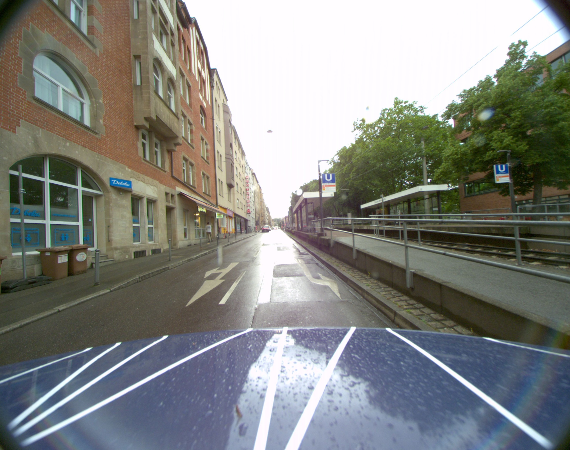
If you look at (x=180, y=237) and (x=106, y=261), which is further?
(x=180, y=237)

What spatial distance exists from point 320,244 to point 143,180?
9586 millimetres

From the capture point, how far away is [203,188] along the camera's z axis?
1946 cm

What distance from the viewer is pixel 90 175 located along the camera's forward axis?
7350 millimetres

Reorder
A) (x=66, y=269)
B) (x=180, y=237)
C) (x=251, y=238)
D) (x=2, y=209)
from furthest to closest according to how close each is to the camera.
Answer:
(x=251, y=238), (x=180, y=237), (x=66, y=269), (x=2, y=209)

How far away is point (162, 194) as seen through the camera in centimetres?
1189

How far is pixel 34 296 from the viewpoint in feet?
15.6

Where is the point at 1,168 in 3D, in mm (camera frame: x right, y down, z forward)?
(-7007, -1449, 4929)

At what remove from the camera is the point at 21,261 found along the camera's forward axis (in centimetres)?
523

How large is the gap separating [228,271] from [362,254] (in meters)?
4.83

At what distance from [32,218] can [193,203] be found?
421 inches

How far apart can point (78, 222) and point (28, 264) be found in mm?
2073

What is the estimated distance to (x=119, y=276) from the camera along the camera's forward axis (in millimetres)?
6457

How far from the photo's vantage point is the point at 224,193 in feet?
85.5

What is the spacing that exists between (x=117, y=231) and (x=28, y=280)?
3356mm

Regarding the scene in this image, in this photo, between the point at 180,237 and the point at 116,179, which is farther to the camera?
the point at 180,237

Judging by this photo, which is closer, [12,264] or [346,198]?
[12,264]

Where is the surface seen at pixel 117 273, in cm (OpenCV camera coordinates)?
(-582, 157, 690)

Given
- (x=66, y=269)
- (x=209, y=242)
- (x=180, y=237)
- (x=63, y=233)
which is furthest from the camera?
(x=209, y=242)

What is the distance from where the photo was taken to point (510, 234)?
926cm

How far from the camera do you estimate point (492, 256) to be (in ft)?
26.4

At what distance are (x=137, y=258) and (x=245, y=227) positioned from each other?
1314 inches

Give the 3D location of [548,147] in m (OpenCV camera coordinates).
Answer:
(17.60, -5.35, 13.44)
